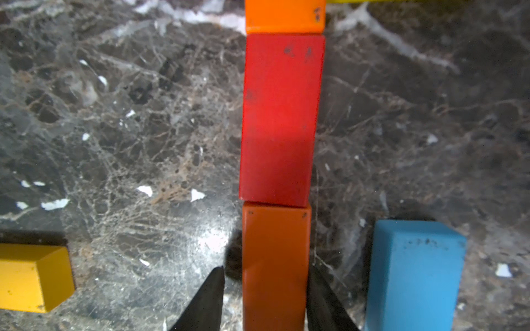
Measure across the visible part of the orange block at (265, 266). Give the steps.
Actual size ~ 2.8 cm
Edge pixels: (242, 266), (308, 267)
Size in the image = sqrt((308 - 242)**2 + (267 - 266)**2) = 66 px
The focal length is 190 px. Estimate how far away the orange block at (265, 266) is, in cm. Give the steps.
Distance from the camera = focal length * actual size / size in the image = 190 * 2.8 / 66 = 8.1 cm
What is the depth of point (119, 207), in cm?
10.2
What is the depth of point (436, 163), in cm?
8.2
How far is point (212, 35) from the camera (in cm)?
8.3
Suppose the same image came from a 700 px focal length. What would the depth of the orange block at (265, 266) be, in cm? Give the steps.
Distance from the camera = focal length * actual size / size in the image = 700 * 2.8 / 66 = 29.7 cm
